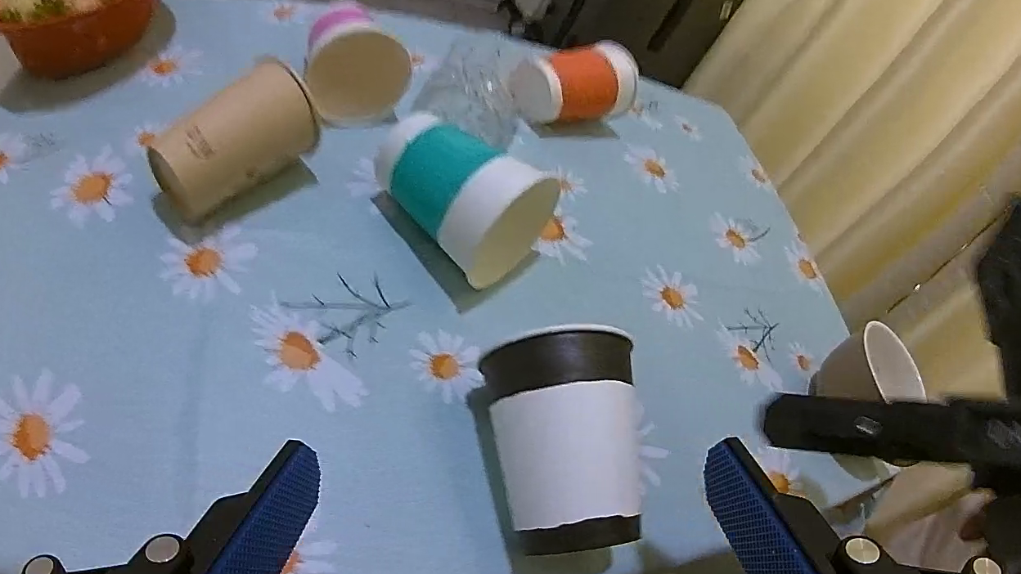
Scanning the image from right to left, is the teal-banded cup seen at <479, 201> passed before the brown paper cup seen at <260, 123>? yes
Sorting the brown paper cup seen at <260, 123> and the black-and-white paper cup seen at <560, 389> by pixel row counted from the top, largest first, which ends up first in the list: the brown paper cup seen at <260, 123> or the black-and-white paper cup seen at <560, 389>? the black-and-white paper cup
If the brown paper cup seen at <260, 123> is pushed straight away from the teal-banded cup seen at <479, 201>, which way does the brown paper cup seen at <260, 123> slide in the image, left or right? left
